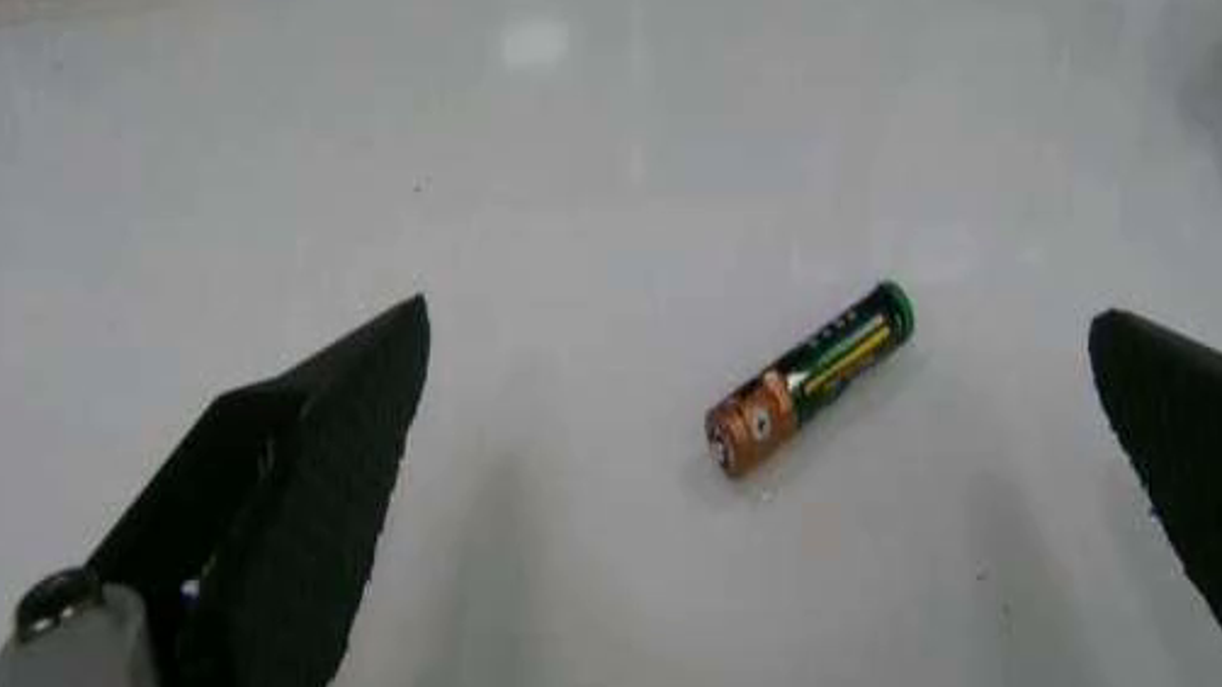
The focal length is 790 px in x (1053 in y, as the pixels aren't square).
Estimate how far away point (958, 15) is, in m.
0.227
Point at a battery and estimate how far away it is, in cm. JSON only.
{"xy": [810, 379], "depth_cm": 13.3}
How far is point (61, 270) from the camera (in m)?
0.172
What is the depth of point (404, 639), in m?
0.118
